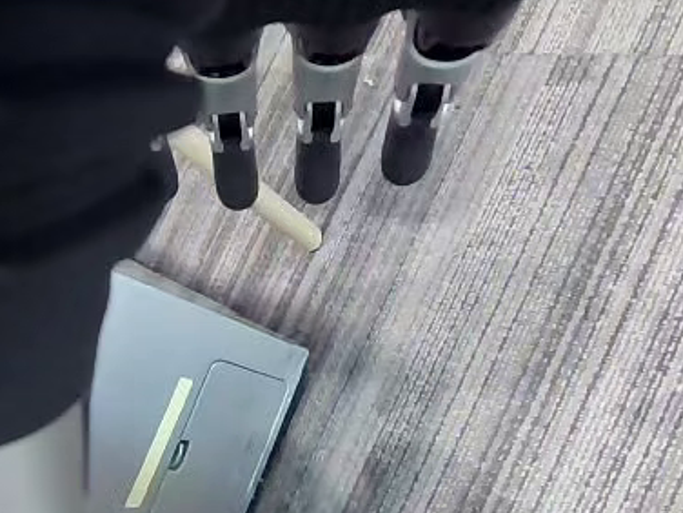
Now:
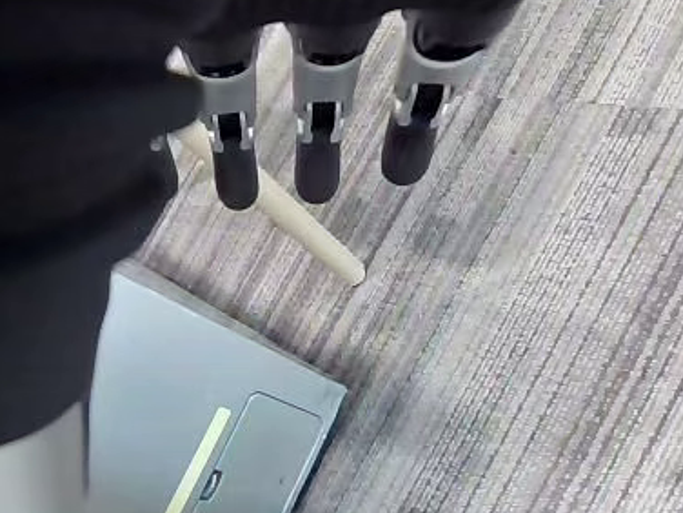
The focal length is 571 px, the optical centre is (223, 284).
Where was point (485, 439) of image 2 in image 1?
[442, 388]
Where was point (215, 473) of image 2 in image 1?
[181, 443]
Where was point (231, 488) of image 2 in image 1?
[199, 456]
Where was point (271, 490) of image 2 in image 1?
[240, 455]
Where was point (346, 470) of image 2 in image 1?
[313, 430]
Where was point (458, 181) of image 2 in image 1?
hidden
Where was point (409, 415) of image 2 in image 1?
[370, 372]
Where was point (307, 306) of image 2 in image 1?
[269, 275]
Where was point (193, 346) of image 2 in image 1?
[149, 319]
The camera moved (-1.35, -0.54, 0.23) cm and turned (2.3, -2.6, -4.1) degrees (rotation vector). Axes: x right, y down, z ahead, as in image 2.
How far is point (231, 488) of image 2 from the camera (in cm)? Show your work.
In image 1: (199, 456)
Lens distortion: small
Corrected for the turn = (199, 456) rotated by (-2.3, 2.6, 4.1) degrees = (212, 480)
Shift in x = 212 − 231 = -19 px
Pixels from centre = 212 − 223 = -11 px
Depth = (focal length × move right − pixels from centre × move ahead) / shift = (571 × (-1.35) − (-11) × 0.23) / (-19) = (-770.85 − (-2.53)) / (-19) = -768.32 / (-19) = 40.4 cm
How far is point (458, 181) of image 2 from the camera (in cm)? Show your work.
In image 1: hidden, so can't triangulate
Depth ≈ 53.3 cm
